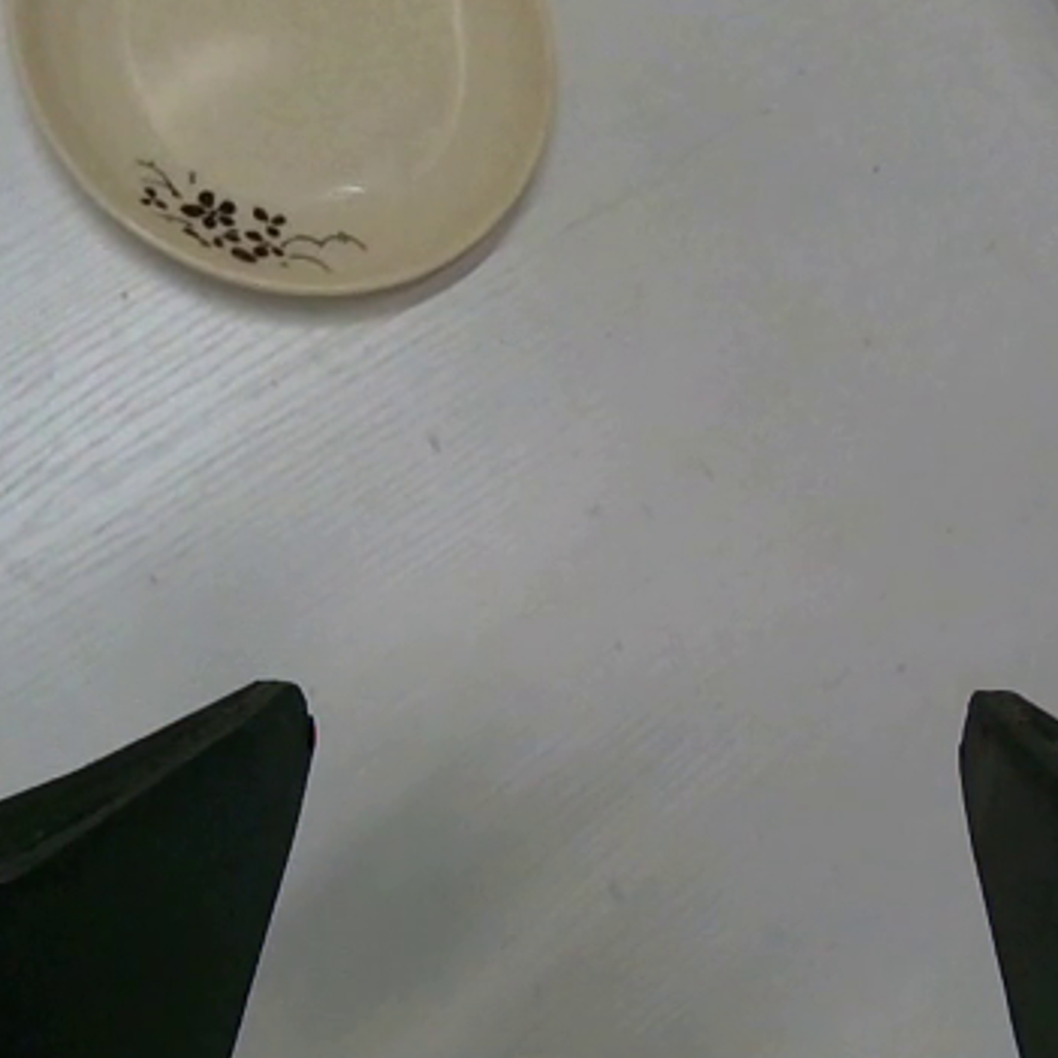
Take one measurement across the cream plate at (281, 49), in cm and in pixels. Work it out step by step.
Real span ≈ 15.0 cm
Opposite edges: (19, 70), (553, 70)
Apparent span = 553 - 19 = 534 px
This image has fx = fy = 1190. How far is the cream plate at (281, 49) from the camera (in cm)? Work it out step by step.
Distance = focal length × real span / apparent span = 1190 × 15.0 / 534 = 33.4 cm
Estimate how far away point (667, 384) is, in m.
0.390
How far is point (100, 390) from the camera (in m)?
0.334
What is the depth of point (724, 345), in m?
0.398
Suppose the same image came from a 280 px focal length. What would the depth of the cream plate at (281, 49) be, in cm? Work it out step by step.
Distance = focal length × real span / apparent span = 280 × 15.0 / 534 = 7.9 cm
